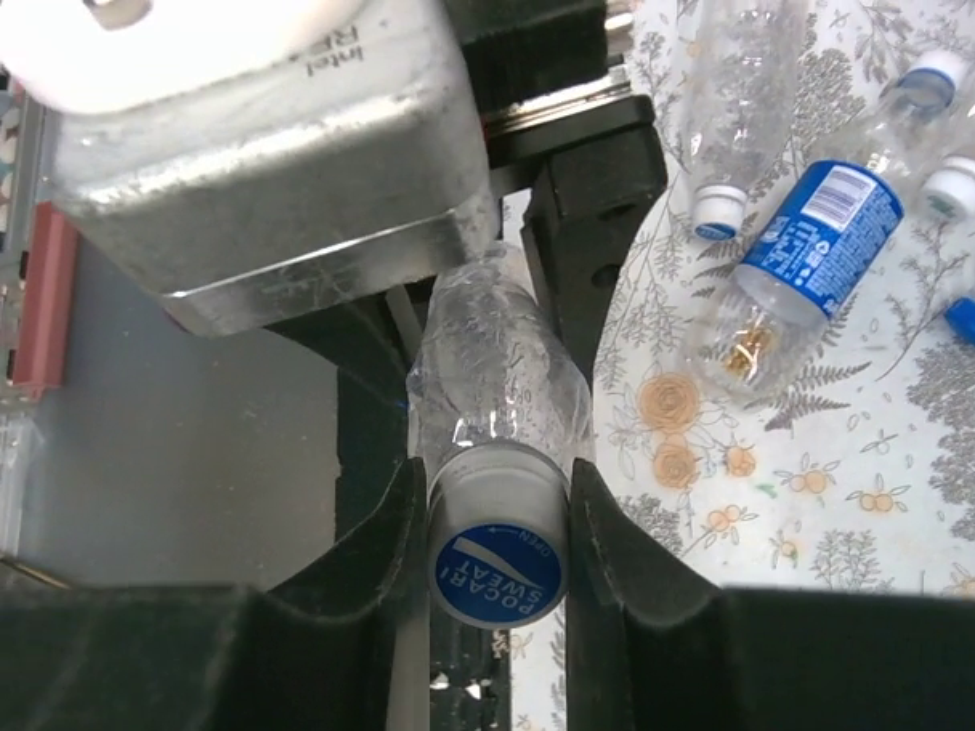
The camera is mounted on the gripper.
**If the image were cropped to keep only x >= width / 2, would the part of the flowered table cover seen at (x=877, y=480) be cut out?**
No.

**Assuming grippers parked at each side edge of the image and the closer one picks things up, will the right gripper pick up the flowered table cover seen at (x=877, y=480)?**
Yes.

